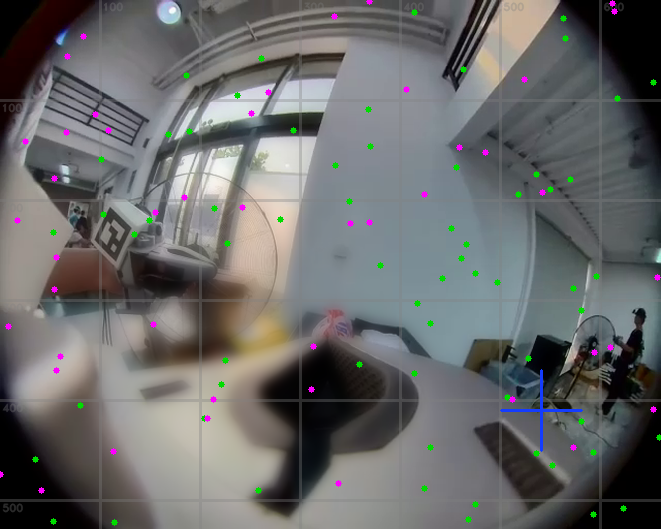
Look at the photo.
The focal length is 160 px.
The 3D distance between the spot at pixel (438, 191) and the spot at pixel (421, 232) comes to 15 inches.
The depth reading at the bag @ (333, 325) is 21 inches.
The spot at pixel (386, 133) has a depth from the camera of 42 inches.
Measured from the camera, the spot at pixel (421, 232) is 42 inches away.
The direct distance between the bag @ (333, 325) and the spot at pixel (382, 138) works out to 57 inches.
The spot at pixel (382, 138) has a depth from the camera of 43 inches.
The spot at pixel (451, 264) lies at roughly 41 inches from the camera.
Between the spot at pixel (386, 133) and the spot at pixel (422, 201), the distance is 27 inches.
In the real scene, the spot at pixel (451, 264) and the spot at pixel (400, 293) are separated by 19 inches, point to point.
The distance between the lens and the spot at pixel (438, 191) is 41 inches.
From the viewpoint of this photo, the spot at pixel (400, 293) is 43 inches away.
